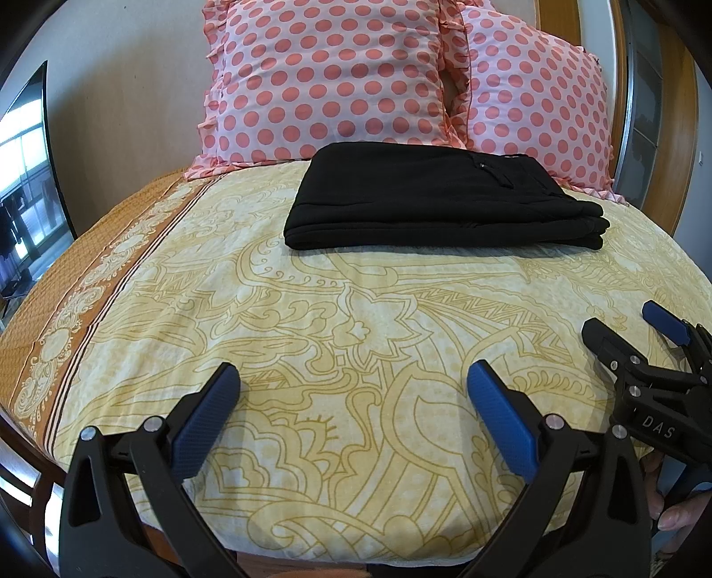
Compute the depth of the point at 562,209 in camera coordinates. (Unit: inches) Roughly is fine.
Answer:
I'd estimate 8 in.
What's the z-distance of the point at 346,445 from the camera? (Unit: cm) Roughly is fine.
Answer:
Looks like 9 cm.
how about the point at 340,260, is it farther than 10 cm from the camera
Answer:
Yep
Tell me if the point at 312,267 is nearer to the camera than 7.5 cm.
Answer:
Nope
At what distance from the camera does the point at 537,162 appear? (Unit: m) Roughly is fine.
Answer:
Estimated at 0.30 m.
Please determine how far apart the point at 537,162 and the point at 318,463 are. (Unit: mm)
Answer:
Just about 436 mm.
